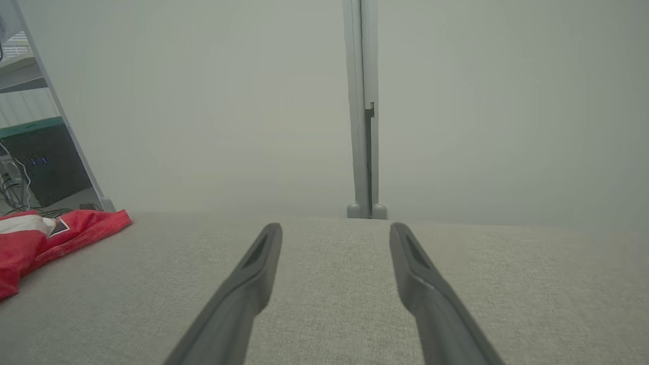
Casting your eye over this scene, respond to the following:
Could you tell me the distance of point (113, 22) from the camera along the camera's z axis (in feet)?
2.47

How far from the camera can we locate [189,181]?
885mm

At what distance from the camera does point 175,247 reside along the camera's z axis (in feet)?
1.22

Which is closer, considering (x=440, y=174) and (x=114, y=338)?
(x=114, y=338)

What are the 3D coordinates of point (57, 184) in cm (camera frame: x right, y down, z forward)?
(-169.7, 1.0, 167.3)

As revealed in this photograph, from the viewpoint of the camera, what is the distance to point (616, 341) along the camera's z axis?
183mm

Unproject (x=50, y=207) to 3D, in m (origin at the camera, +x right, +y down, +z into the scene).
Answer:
(-1.646, 0.146, 1.569)

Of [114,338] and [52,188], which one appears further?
[52,188]

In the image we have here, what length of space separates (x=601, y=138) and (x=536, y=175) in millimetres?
136

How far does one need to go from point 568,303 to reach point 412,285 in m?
0.26

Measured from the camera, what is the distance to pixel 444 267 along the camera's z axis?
283 millimetres

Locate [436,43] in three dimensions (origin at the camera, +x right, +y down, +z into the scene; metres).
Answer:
(0.228, -0.283, 0.561)

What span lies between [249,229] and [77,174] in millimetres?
2051

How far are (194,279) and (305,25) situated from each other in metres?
0.57

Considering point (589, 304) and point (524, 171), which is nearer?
point (589, 304)

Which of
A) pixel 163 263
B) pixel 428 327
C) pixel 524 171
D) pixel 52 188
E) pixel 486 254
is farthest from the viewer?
pixel 52 188

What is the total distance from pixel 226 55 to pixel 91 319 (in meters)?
0.64

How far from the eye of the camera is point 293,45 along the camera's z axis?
64.6 cm

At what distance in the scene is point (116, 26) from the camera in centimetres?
75.5

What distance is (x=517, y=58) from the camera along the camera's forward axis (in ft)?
1.73

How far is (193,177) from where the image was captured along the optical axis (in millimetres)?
877

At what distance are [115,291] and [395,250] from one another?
342 millimetres

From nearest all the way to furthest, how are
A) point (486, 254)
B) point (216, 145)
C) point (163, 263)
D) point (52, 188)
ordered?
point (486, 254), point (163, 263), point (216, 145), point (52, 188)
